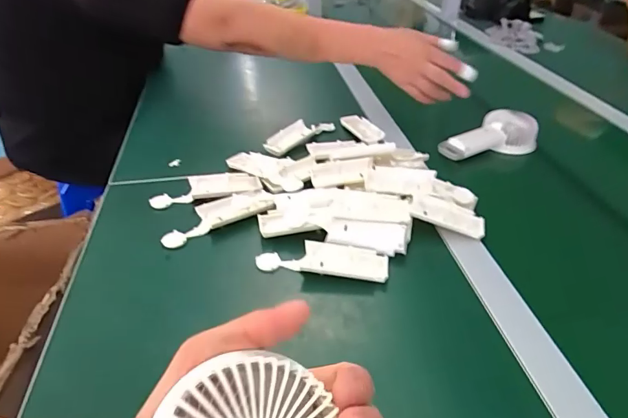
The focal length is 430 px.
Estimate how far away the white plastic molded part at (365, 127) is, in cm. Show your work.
Endpoints: (345, 116), (380, 142)
True size ≈ 7.1 cm
Size in the image = √((380 − 345)² + (142 − 116)²) = 44 px
Depth = focal length × true size ÷ size in the image = 430 × 7.1 ÷ 44 = 69.4 cm
